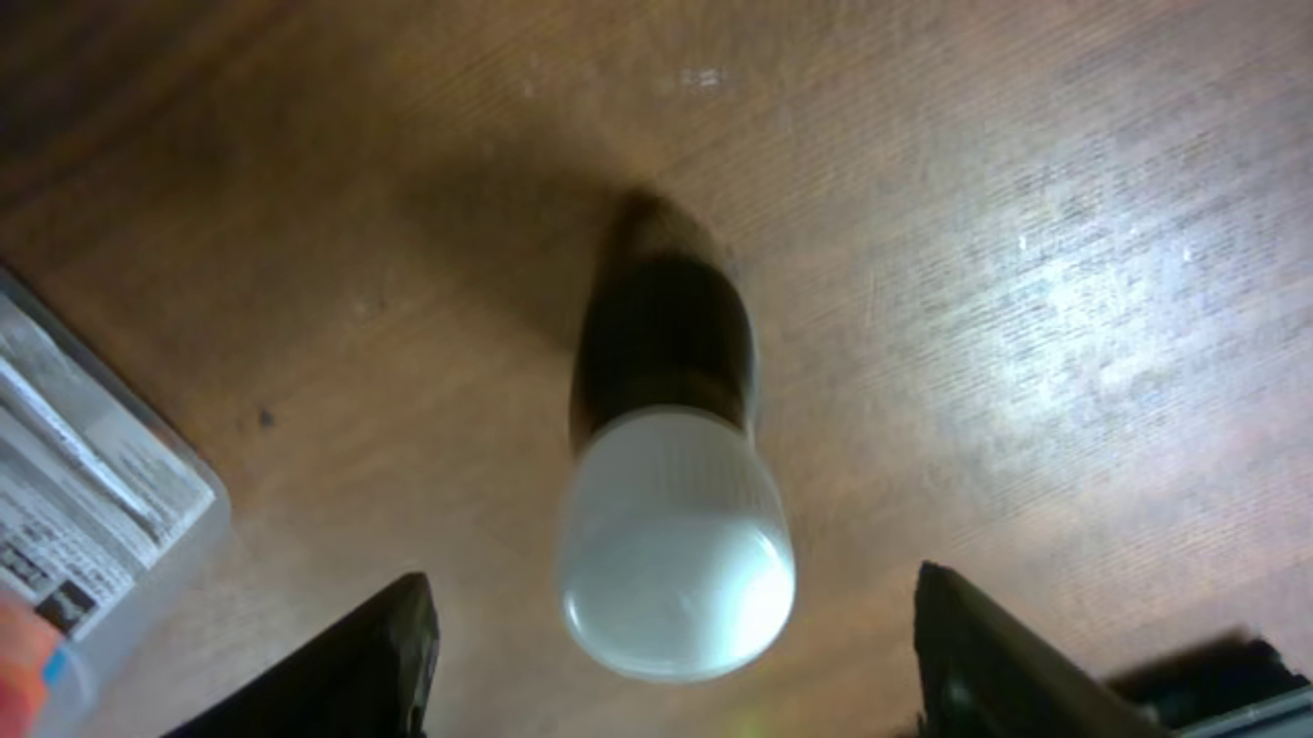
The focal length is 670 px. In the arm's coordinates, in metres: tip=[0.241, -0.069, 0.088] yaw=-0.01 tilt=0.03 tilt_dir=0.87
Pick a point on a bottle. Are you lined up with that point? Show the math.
Bottle: at (678, 552)
Spot straight below the gripper: (649, 610)
Offset right in the picture ≈ 0.004 m
Offset up in the picture ≈ 0.019 m
Picture right, in the arm's axes = (cos(yaw), sin(yaw)) = (cos(-0.01), sin(-0.01)) = (1.000, -0.010)
Picture up, in the arm's axes = (-sin(yaw), cos(yaw)) = (0.010, 1.000)
Move = offset right · picture right + offset up · picture up = 0.004 · (1.000, -0.010) + 0.019 · (0.010, 1.000) = (0.004, 0.019) m
Target = tip + move = (0.241, -0.069) + (0.004, 0.019) = (0.245, -0.050) m
Length of the move = √(0.004² + 0.019²) = 0.019 m
Lined up (within 0.02 m)? 0.019 < 0.02, so yes
